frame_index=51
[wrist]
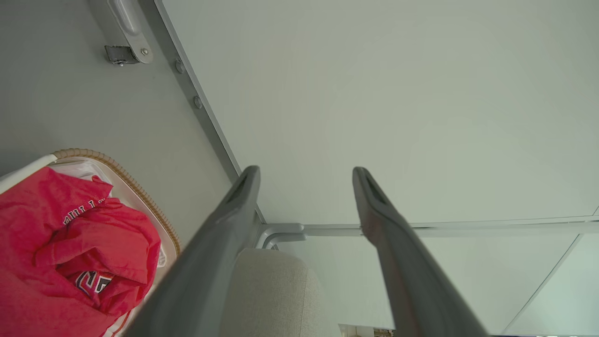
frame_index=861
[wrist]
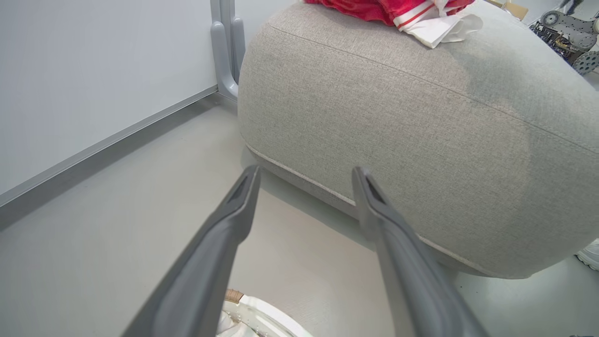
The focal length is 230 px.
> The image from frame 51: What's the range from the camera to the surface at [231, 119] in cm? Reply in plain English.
Its depth is about 67.9 centimetres.
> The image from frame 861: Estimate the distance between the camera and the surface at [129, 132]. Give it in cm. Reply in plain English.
Estimated at 48.1 centimetres.
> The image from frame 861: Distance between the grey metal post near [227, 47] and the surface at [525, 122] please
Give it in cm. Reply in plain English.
Approximately 62.7 centimetres.
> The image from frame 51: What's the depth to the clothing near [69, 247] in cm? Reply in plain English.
I'd estimate 26.3 centimetres.
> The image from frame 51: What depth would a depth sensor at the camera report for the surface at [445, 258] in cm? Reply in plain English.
91.3 centimetres from the camera.
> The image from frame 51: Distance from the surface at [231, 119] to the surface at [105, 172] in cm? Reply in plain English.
approx 38.9 centimetres
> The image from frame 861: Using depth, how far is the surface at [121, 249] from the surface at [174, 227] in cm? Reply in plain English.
It's about 8.8 centimetres.
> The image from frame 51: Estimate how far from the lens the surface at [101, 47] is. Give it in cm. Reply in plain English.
Close to 45.0 centimetres.
